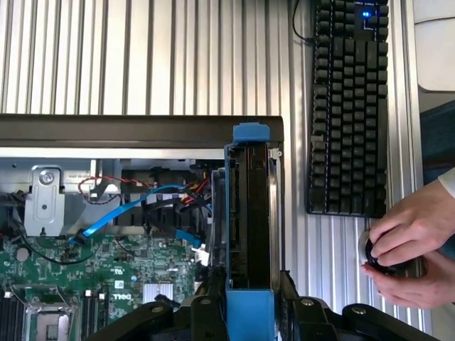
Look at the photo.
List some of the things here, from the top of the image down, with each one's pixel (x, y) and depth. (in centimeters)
- silver metal bracket: [275, 154]; 29.2 cm
- black keyboard: [348, 167]; 43.0 cm
- silver metal bracket: [45, 205]; 34.8 cm
- green motherboard: [114, 278]; 42.3 cm

